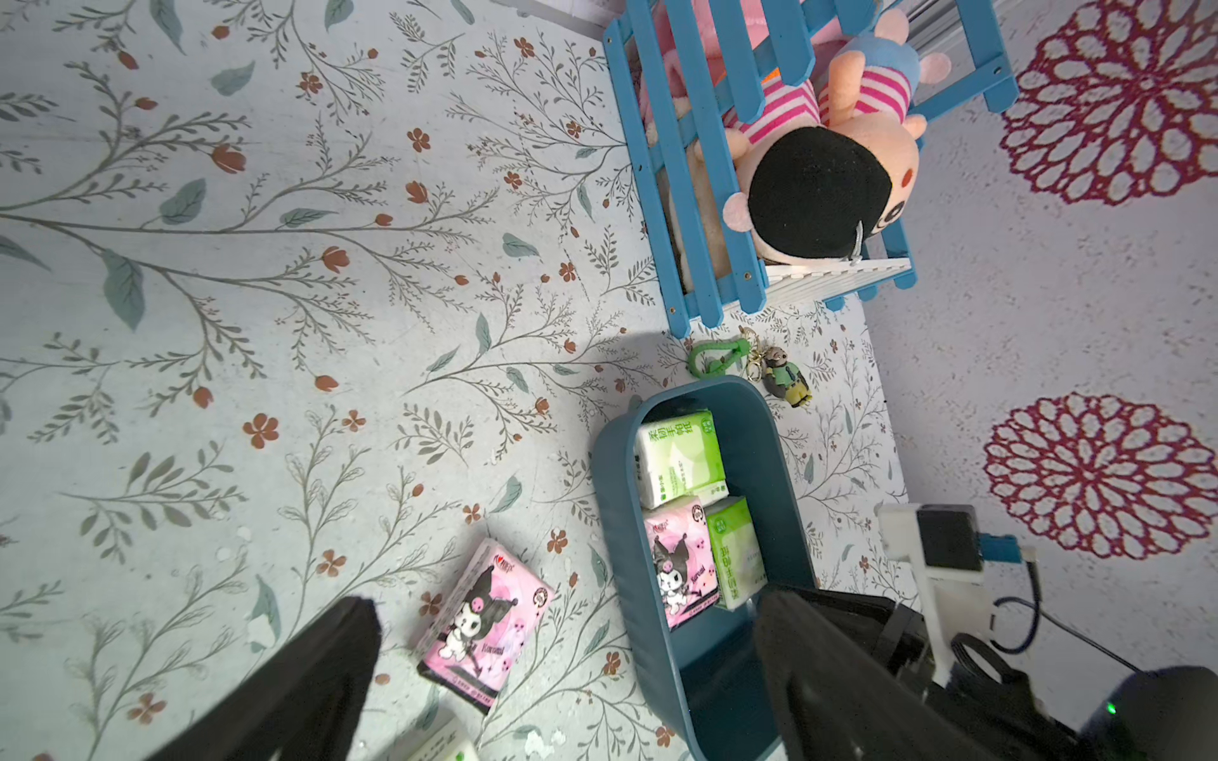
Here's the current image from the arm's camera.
Query: Which has less clearance from the photo's bottom edge, the green-and-white tissue pack at (x=679, y=463) or the pink pack at (x=471, y=645)?
Result: The pink pack.
Query: If the pink pack at (x=471, y=645) is to end up where the green-and-white tissue pack at (x=679, y=463) is now, must it go left or right in the camera view?
Result: Right.
Query: If the items were numbered upward starting from the bottom of the picture, which of the pink pack at (x=471, y=645) or the green-and-white tissue pack at (x=679, y=463) gets the smaller number?
Result: The pink pack.
Query: To pan the camera from the pink pack at (x=471, y=645) toward the green-and-white tissue pack at (x=679, y=463), which way should it turn, right or left?
Result: Right.
